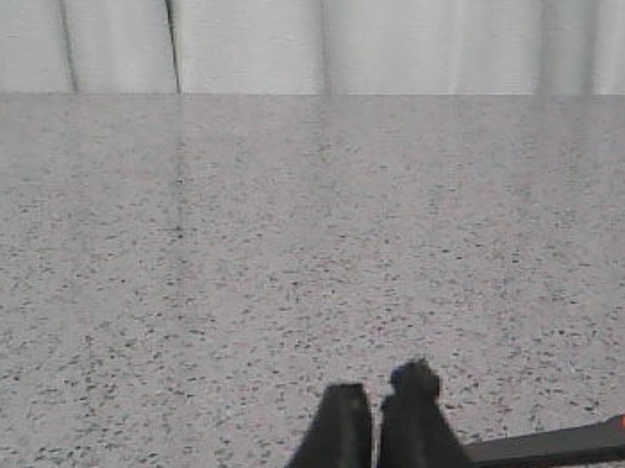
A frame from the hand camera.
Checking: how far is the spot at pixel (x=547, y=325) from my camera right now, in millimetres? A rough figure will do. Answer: 333 mm
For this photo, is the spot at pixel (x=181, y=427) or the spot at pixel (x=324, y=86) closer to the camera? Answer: the spot at pixel (x=181, y=427)
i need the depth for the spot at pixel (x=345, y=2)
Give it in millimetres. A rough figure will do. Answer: 636 mm
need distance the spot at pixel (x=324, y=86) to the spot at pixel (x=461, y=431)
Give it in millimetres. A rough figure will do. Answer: 410 mm
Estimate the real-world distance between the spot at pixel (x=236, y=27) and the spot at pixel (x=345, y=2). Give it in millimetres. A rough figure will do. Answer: 83 mm
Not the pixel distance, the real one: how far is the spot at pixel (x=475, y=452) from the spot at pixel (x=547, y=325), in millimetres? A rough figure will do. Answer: 88 mm
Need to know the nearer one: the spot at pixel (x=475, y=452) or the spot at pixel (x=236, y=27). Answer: the spot at pixel (x=475, y=452)
